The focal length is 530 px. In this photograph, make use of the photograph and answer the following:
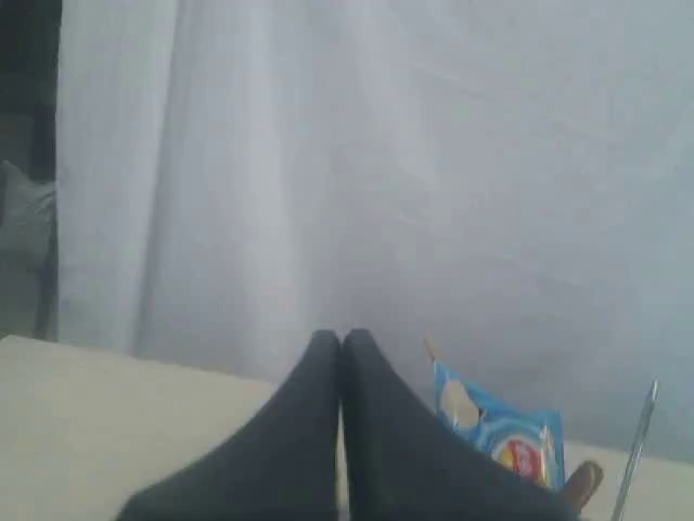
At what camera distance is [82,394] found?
59.2cm

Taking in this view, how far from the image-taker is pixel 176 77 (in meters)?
0.804

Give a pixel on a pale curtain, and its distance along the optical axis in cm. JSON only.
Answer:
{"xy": [380, 162], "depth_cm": 87.5}

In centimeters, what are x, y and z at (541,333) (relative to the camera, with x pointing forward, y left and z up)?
(97.1, -35.5, -17.6)

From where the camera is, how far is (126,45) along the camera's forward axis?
0.779 meters

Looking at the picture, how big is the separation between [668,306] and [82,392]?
0.944 metres

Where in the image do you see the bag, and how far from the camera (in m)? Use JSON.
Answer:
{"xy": [499, 434], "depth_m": 0.371}

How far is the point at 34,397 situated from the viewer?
564 millimetres

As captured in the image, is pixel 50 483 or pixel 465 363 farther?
pixel 465 363

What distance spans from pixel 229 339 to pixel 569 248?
24.01 inches

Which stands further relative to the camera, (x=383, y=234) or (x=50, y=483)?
(x=383, y=234)

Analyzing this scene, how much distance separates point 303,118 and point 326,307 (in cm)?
32.2

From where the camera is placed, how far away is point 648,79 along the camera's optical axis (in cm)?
86.8

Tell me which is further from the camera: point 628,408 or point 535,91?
point 628,408

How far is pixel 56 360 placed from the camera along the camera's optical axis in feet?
2.138

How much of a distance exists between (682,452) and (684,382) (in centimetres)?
14.6

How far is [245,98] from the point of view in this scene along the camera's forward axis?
823 millimetres

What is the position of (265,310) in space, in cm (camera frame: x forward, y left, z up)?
(91.0, 13.7, -12.7)

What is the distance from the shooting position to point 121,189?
830 millimetres
